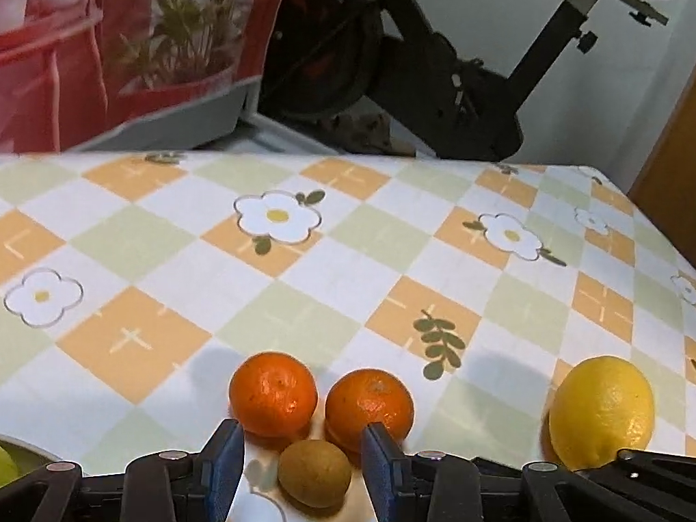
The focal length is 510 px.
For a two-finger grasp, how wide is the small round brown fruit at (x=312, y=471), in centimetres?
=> roughly 2.8 centimetres
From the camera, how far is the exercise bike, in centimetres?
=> roughly 115.8 centimetres
